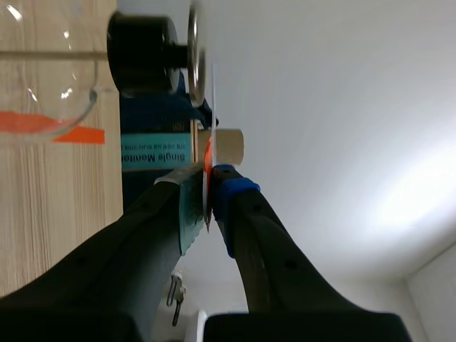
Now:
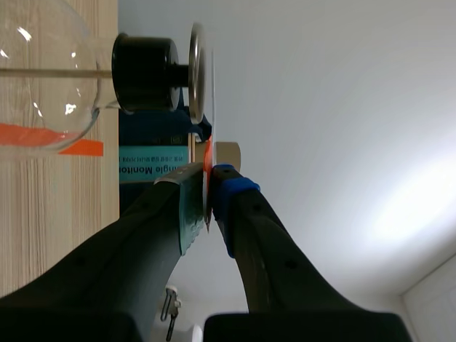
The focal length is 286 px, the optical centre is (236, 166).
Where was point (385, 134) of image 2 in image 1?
[390, 120]
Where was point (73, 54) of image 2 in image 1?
[66, 35]
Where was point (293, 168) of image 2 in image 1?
[297, 155]
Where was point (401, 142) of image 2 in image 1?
[407, 127]
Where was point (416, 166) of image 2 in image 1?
[421, 152]
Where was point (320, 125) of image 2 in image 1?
[324, 111]
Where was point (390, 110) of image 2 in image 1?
[395, 95]
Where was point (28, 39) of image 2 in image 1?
[18, 18]
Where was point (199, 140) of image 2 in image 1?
[202, 127]
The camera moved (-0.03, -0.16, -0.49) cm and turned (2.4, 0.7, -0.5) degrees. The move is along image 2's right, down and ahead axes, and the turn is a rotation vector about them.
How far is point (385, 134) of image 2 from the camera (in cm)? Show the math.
In image 1: (390, 120)
Lens distortion: small
With the camera's turn undone = (390, 120) rotated by (-2.4, -0.7, 0.5) degrees = (385, 134)
Parallax in x = 385 - 385 = 0 px, too small to triangulate
Depth ~ 107.9 cm
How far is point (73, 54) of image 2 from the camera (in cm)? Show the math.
In image 1: (66, 35)
Lens distortion: small
With the camera's turn undone = (66, 35) rotated by (-2.4, -0.7, 0.5) degrees = (65, 47)
Parallax in x = 65 - 73 = -8 px, too small to triangulate
Depth ~ 12.4 cm
